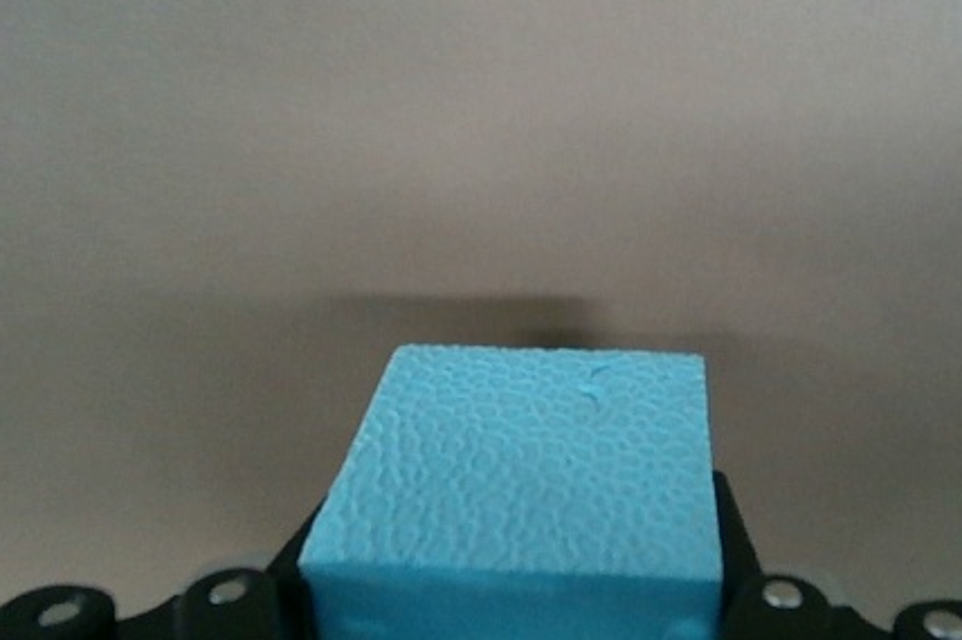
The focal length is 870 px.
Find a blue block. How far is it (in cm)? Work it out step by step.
Position in the image: (515, 553)
Edges: (306, 542), (718, 542)
Span in pixels = 718 - 306 = 412 px
Actual span ≈ 5.7 cm
Depth = focal length * actual span / span in pixels = 870 * 5.7 / 412 = 12.0 cm
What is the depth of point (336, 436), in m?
0.207
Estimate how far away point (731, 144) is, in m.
0.191
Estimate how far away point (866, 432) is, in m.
0.215
